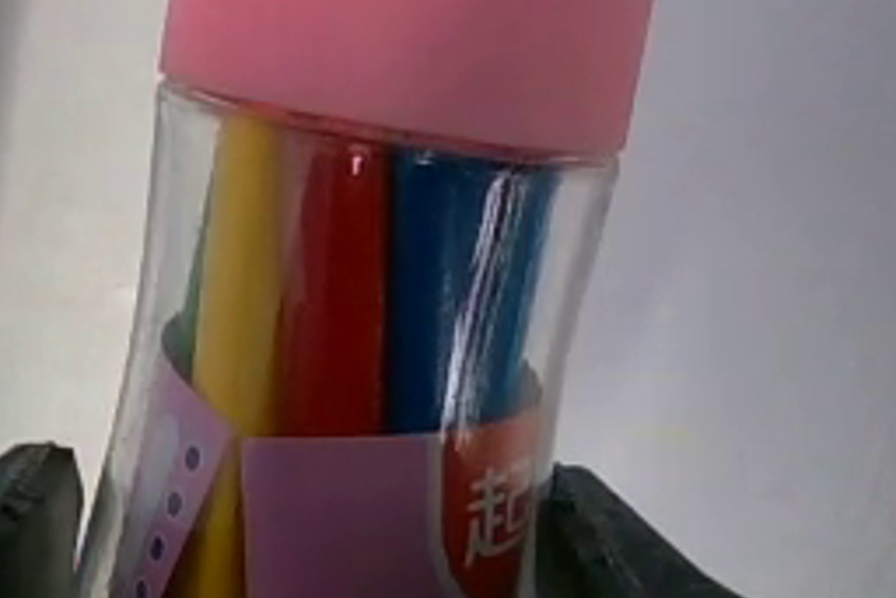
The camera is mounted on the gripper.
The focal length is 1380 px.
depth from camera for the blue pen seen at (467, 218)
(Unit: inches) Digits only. 4.4
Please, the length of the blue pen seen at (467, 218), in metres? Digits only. 0.023
